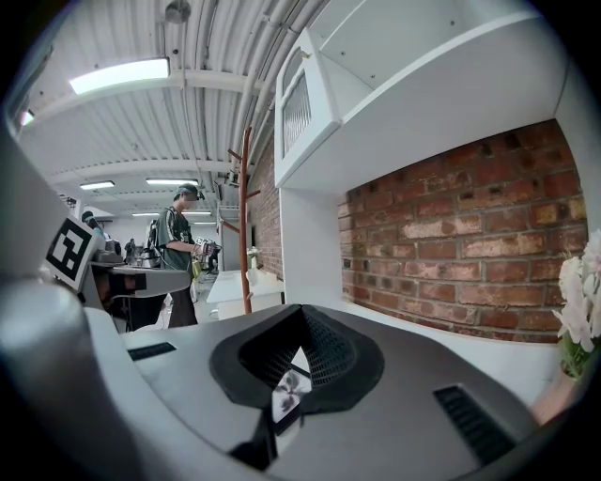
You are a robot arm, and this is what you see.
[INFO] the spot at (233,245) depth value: 2.22 m.
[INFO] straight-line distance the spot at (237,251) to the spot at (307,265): 2.07 m.
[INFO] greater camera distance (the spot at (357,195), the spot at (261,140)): The spot at (261,140).
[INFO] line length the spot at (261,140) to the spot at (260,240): 1.49 m.
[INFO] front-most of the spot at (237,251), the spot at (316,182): The spot at (316,182).
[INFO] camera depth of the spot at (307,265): 0.48 m.
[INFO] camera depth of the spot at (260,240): 2.09 m.
